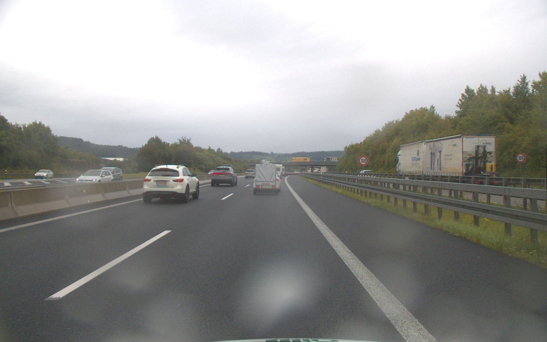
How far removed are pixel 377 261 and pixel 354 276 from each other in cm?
109

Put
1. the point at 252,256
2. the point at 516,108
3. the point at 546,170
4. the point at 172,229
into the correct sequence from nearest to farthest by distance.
the point at 252,256 → the point at 172,229 → the point at 546,170 → the point at 516,108

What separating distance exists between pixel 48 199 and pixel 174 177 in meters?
5.37

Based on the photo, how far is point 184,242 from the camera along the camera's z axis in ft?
31.3

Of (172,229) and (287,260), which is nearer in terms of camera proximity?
(287,260)

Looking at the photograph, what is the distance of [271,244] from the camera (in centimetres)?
955

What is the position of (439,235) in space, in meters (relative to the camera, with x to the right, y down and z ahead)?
(3.87, 1.53, 11.00)

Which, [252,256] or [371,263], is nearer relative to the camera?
[371,263]

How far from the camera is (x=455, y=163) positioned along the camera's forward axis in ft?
118

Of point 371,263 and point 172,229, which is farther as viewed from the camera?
point 172,229

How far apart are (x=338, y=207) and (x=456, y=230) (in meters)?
7.50

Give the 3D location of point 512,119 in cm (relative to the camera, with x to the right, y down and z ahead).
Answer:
(2598, -515, 5085)

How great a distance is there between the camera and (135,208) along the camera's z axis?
18012 millimetres

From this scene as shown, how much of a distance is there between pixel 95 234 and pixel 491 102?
175ft

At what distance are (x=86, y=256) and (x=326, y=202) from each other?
1513cm

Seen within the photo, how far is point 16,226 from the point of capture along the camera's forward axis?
1170 centimetres

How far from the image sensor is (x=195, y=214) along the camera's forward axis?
1524cm

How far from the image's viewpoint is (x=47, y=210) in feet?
49.5

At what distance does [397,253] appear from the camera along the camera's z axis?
8.50 meters

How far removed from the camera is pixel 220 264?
739 centimetres

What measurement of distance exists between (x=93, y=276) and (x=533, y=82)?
62.6m

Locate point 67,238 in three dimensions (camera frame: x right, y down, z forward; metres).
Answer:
(-4.52, 1.45, 9.90)

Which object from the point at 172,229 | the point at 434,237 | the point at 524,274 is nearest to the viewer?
the point at 524,274
